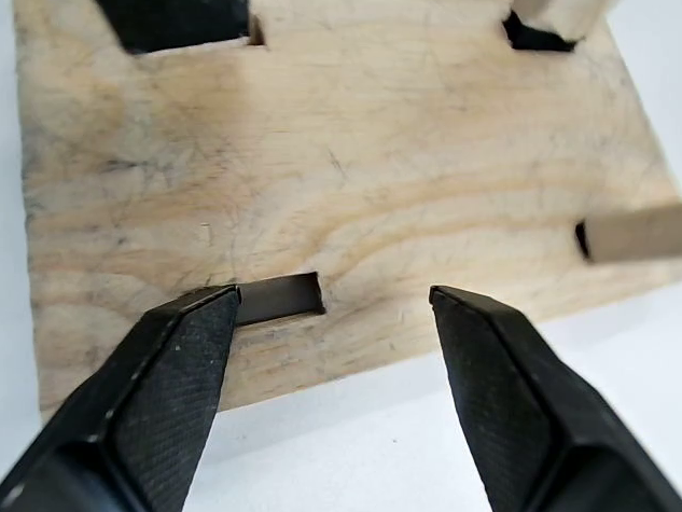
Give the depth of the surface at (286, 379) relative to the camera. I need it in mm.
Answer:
about 98 mm
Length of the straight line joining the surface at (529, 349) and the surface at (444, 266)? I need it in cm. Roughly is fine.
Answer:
about 5 cm
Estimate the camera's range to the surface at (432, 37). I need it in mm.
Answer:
about 131 mm
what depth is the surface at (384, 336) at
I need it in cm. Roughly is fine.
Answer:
about 10 cm
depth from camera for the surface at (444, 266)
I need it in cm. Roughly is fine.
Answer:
about 11 cm
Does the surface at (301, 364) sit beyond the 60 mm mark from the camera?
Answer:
yes
